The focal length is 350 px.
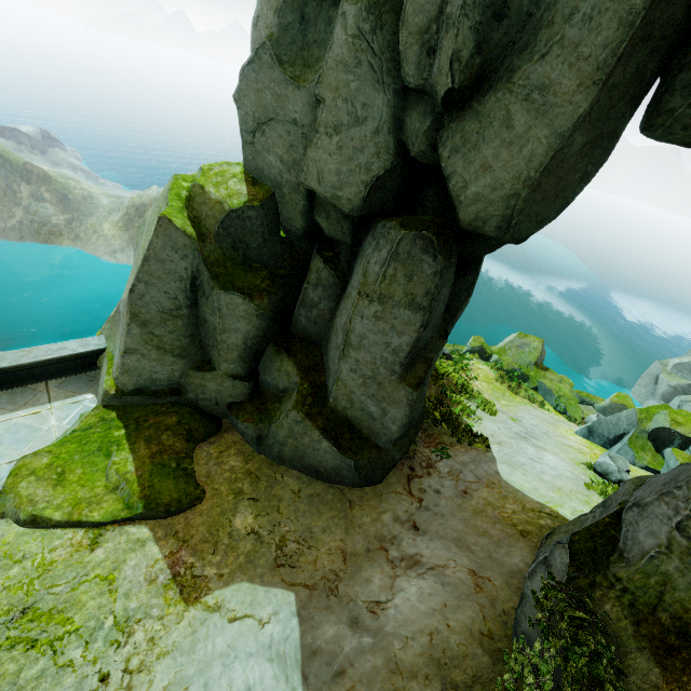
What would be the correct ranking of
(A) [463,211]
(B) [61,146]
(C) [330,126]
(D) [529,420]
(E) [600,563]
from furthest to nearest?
(B) [61,146] > (D) [529,420] > (C) [330,126] > (A) [463,211] > (E) [600,563]

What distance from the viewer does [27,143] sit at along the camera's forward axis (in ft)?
149

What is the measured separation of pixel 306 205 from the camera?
8.99m

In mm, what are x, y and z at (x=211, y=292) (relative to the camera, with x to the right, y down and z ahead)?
(-3459, -1375, 8891)

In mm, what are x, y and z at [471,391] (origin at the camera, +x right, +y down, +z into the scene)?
(5842, 2131, 16047)

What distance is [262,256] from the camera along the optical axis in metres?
9.77

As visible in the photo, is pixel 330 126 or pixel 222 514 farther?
pixel 222 514

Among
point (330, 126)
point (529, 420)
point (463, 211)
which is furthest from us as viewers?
point (529, 420)

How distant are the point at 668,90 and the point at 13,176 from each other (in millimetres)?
49226

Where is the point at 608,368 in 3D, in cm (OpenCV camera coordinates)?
(4432, 391, 5825)

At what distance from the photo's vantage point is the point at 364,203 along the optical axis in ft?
24.6

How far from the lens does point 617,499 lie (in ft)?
19.1

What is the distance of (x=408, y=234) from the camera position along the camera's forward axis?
7.30m

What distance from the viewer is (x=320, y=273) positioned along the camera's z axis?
943cm

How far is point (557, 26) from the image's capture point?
4.56m

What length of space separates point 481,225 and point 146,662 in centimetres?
988

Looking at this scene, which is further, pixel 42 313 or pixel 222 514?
pixel 42 313

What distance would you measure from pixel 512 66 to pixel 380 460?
8612 millimetres

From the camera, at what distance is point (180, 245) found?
837cm

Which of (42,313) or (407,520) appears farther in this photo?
(42,313)

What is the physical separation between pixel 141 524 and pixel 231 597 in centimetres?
259

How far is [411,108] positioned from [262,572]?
983 centimetres

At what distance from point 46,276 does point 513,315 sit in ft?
243
